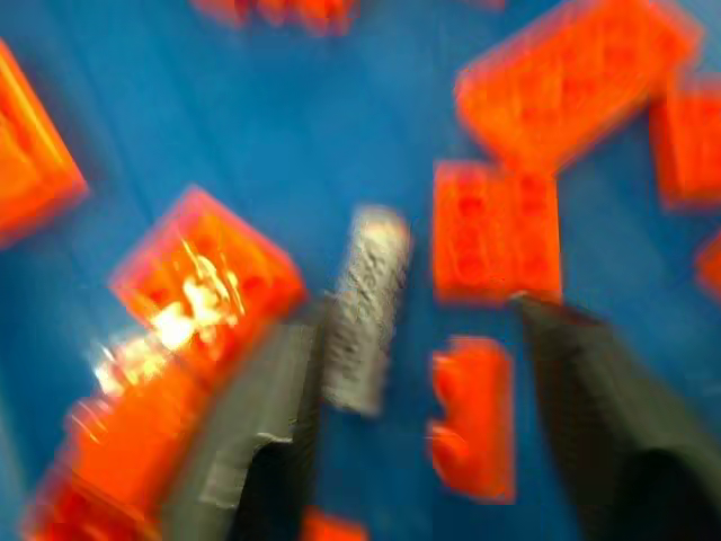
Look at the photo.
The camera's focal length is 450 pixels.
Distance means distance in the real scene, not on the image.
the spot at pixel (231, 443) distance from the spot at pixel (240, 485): 0.006 m.
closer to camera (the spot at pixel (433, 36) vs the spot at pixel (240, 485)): The spot at pixel (240, 485).
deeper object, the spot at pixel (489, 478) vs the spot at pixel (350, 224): The spot at pixel (350, 224).
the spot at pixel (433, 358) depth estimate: 0.116 m.
